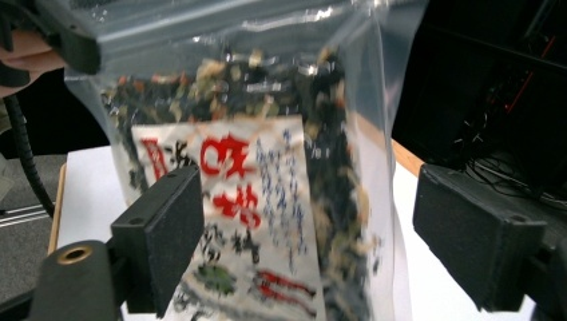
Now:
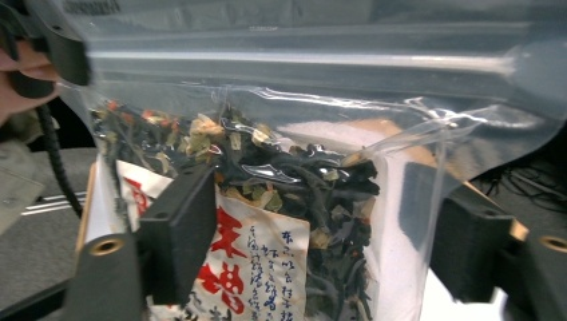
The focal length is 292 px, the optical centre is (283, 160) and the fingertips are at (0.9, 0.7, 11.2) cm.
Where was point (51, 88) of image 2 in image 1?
[28, 78]
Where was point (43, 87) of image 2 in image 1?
[21, 77]
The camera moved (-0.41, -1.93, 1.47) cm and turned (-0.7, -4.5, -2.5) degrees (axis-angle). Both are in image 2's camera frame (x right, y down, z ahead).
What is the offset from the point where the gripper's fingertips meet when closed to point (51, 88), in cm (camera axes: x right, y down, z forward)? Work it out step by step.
In image 1: (28, 78)
Lens distortion: small
Without the rotation = (28, 78) rotated by (0.7, 4.5, 2.5) degrees = (69, 69)
Shift in y = 69 - 88 = -19 px
Pixels from centre = 69 - 160 = -91 px
Depth = (focal length × move down - pixels from centre × move ahead) / shift = (292 × (-1.93) - (-91) × 1.47) / (-19) = (-563.56 - (-133.77)) / (-19) = -429.79 / (-19) = 22.6 cm
Right of the camera = (x - centre x) × depth / focal length = (51 - 283) × 22.6 / 292 = -18.0 cm
Down from the camera = (y - centre y) × depth / focal length = (88 - 160) × 22.6 / 292 = -5.6 cm
Offset = (right, down, depth) - fingertips = (-18.0, -5.6, 22.6) - (0.9, 0.7, 11.2) = (-18.9, -6.3, 11.4) cm
Between the fingers? no
